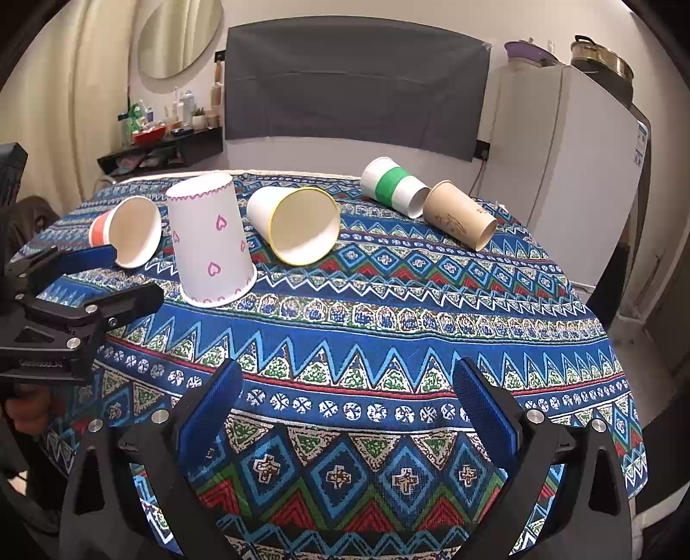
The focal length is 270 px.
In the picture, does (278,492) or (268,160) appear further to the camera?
(268,160)

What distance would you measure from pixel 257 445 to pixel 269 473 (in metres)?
0.018

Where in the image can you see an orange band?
[130, 231]

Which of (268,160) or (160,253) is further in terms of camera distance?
(268,160)

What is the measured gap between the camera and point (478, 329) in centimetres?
20.3

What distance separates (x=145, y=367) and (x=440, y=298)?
246 millimetres

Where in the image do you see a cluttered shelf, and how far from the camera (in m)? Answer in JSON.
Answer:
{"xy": [166, 143], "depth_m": 0.819}

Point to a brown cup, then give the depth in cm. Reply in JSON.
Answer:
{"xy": [459, 220], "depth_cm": 29.9}

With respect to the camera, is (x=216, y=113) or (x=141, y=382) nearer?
(x=141, y=382)

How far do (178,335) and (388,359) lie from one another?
154 mm

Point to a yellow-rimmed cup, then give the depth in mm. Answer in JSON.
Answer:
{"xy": [298, 224], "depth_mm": 238}

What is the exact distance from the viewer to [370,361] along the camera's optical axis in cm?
17.2

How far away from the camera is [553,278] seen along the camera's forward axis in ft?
0.937

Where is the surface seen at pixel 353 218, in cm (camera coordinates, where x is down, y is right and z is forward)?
(-9.2, 1.3, 34.8)

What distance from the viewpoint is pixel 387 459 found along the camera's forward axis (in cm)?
11.9

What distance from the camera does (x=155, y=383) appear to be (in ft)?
0.439

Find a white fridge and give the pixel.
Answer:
(569,164)

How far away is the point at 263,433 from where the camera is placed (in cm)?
12.4

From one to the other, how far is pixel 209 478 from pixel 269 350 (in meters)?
0.094

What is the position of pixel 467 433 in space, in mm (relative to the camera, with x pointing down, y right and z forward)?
(88, 74, 130)

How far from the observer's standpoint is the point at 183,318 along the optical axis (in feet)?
0.596

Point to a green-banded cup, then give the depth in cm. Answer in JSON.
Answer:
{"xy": [390, 185], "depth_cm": 35.1}

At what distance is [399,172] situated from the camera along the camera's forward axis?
13.85 inches
